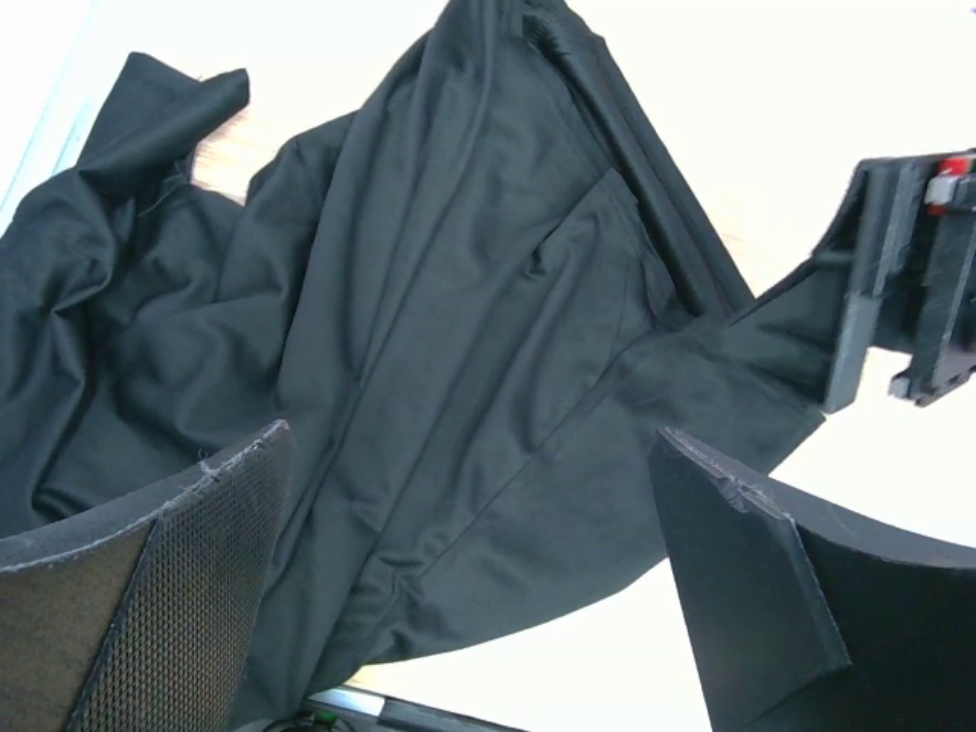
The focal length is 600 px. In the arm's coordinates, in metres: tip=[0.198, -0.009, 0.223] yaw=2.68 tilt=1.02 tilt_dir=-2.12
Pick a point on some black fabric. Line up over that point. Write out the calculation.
Black fabric: at (476, 282)
Spot straight below the gripper: (432, 449)
Gap right in the picture ≈ 0.026 m
Gap up in the picture ≈ 0.102 m
Picture right, in the arm's axes = (cos(yaw), sin(yaw)) = (cos(2.68), sin(2.68)) = (-0.895, 0.445)
Picture up, in the arm's axes = (-sin(yaw), cos(yaw)) = (-0.445, -0.895)
Move = gap right × picture right + gap up × picture up = 0.026 × (-0.895, 0.445) + 0.102 × (-0.445, -0.895) = (-0.069, -0.080) m
New position = tip + move = (0.198, -0.009) + (-0.069, -0.080) = (0.129, -0.089) m
Length of the move = √((-0.069)² + (-0.080)²) = 0.106 m
Already lined up (within 0.02 m)? 0.106 ≥ 0.02, so no
